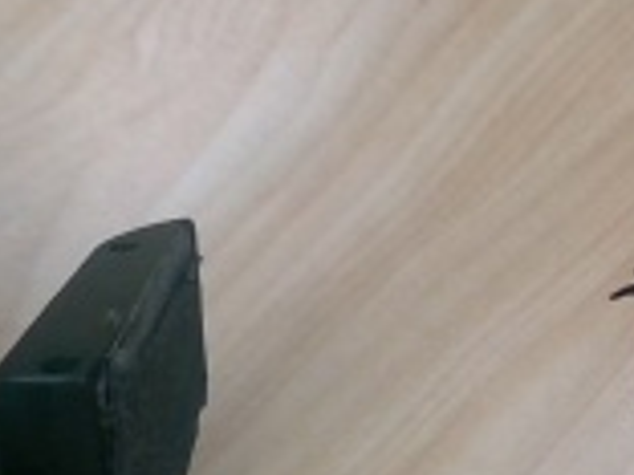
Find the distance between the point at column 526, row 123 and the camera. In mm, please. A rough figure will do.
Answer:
279 mm
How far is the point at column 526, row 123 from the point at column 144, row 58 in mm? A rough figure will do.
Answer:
119 mm
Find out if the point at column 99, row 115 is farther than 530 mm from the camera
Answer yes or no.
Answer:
no
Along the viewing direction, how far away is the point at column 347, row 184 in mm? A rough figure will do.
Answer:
262 mm
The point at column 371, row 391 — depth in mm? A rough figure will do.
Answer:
237 mm
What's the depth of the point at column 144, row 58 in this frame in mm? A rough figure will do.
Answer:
272 mm
